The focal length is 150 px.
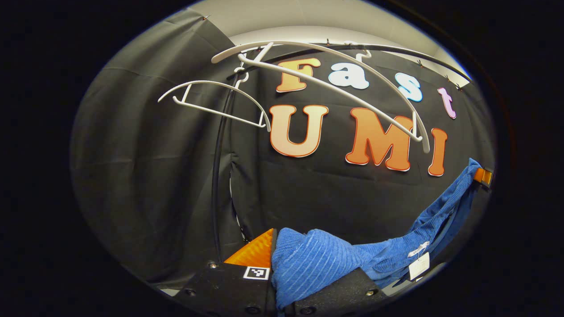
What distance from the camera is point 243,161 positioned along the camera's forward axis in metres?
0.877

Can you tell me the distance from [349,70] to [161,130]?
3.289ft

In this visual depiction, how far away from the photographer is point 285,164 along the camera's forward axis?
763mm

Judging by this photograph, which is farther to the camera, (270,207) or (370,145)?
(270,207)

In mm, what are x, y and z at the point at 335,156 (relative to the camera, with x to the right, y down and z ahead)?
(260, -10, 653)

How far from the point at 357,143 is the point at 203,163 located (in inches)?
30.86

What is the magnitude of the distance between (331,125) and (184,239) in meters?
1.016

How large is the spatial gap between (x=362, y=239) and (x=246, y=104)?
1.121 meters

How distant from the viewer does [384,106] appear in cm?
54.0

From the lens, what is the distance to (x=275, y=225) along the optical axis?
0.757m

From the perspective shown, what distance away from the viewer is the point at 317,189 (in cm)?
67.9

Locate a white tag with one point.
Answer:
(419, 265)

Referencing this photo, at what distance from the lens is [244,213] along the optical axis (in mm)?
843

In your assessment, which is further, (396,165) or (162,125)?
(396,165)

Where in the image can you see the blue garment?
(317, 261)

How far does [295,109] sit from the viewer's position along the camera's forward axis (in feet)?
2.412

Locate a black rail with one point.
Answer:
[397,51]

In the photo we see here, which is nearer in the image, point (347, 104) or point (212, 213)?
point (212, 213)

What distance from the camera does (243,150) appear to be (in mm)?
877

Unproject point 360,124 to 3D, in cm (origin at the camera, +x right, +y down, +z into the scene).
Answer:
(38.0, -18.7, 59.9)
